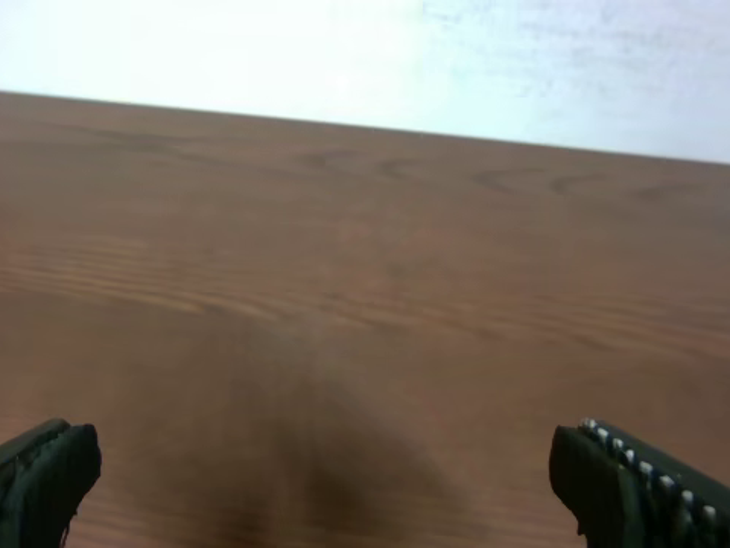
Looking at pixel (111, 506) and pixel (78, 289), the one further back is pixel (78, 289).
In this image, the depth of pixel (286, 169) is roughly fifty-six centimetres.
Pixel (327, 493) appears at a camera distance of thirty centimetres.
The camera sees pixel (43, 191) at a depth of forty-seven centimetres.
